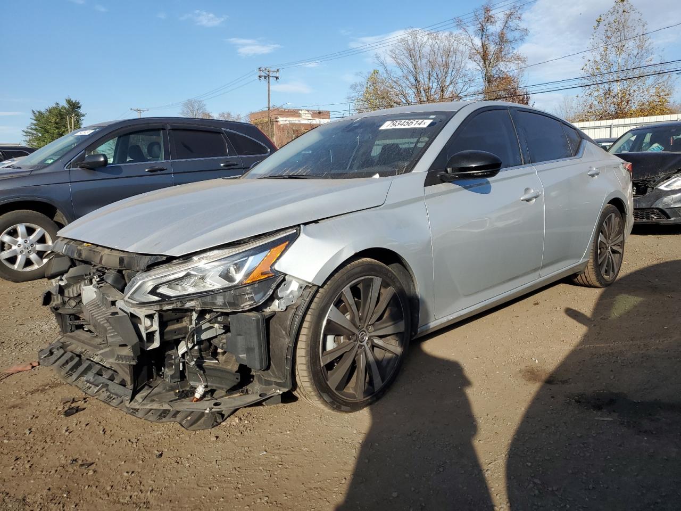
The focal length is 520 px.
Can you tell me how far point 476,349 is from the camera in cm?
357

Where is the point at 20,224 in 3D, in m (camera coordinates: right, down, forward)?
(-3.48, -0.33, 5.64)

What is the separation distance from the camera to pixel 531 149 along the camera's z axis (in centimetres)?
397

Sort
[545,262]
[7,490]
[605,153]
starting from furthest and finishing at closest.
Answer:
[605,153], [545,262], [7,490]

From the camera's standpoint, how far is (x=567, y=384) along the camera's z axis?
3.06 meters

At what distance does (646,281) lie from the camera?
16.6ft

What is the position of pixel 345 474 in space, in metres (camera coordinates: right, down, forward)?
(0.02, 0.97, 2.30)

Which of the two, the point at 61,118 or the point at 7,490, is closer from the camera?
the point at 7,490

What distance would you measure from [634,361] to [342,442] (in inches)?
79.0

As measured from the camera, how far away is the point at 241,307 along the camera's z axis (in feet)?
7.39

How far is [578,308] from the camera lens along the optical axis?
436cm

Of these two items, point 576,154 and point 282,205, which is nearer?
point 282,205

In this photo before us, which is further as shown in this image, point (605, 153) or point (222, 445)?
point (605, 153)

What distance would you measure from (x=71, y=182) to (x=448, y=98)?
35838 millimetres

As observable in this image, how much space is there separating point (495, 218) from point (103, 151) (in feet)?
16.0

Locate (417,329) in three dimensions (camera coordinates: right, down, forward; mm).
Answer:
(453, 434, 3059)

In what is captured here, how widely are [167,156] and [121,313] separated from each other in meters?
4.70

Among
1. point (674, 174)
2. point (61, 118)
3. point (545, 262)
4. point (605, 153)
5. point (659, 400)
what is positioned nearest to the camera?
point (659, 400)

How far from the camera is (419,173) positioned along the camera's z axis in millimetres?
3045

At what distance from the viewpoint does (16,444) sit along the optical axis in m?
2.60

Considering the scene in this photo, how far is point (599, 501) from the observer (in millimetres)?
2041

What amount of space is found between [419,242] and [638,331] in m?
2.02

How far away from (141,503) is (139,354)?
24.1 inches
